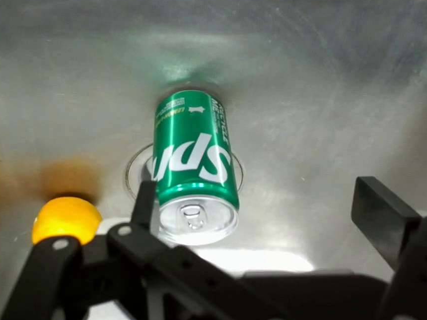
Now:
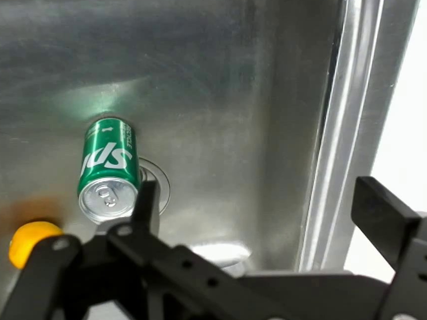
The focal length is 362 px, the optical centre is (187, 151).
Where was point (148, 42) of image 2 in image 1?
out of view
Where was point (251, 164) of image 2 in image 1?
[356, 175]
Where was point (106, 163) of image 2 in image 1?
[200, 171]
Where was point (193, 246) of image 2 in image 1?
[246, 247]
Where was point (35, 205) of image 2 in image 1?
[71, 177]
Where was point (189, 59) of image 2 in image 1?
[336, 27]
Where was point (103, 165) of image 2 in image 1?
[197, 173]
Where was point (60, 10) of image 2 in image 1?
out of view
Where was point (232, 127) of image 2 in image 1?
[353, 127]
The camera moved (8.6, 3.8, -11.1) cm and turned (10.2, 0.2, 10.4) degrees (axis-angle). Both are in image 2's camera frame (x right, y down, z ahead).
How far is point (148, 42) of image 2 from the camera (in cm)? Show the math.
In image 1: out of view, so can't triangulate
Estimated depth ≈ 35.5 cm
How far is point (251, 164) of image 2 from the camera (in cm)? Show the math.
In image 1: (356, 175)
Lens distortion: small
With the camera's turn undone = (356, 175) rotated by (-10.2, -0.2, -10.4) degrees = (365, 209)
Parallax in x = 365 - 251 = 114 px
Pixels from centre = 365 - 187 = 178 px
Depth = (focal length · move right - pixels from centre · move ahead) / parallax = (362 · 8.6 - 178 · (-11.1)) / 114 = (3113.2 - (-1975.8)) / 114 = 5089 / 114 = 44.6 cm
